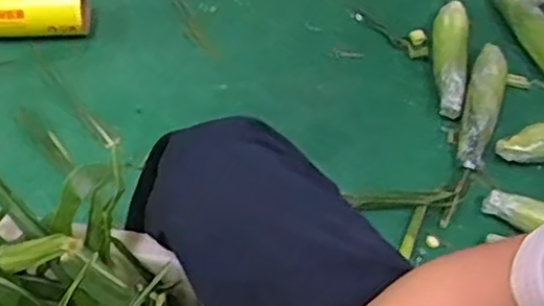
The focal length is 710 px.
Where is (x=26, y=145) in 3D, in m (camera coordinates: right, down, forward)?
(-0.379, -0.011, 1.106)

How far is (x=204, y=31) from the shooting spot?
125.7cm

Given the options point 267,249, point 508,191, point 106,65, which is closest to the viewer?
point 267,249

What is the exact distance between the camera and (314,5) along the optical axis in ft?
4.369

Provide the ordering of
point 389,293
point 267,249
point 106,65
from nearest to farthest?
1. point 389,293
2. point 267,249
3. point 106,65

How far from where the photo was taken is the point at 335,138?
1.221m

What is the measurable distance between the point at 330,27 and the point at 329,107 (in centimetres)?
16.8

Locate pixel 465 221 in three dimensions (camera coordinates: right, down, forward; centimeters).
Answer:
(28.7, 10.3, 105.7)

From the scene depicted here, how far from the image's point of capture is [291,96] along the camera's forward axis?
4.066 feet

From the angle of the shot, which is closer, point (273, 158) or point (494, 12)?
point (273, 158)

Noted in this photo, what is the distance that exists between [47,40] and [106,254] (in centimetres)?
76.1

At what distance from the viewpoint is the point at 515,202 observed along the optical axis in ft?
3.432

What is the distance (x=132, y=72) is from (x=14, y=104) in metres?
0.197

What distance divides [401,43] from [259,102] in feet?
0.946

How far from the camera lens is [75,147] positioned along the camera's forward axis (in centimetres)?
111.0

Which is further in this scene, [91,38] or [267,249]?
[91,38]

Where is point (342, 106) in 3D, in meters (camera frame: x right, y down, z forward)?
(0.121, -0.080, 1.233)

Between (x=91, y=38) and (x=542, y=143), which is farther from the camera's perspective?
(x=91, y=38)

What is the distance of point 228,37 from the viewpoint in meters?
1.245

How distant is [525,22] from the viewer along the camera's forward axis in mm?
1296

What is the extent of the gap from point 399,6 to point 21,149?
0.740 metres

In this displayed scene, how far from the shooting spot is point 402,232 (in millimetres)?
1032

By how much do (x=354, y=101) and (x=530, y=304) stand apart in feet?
2.880
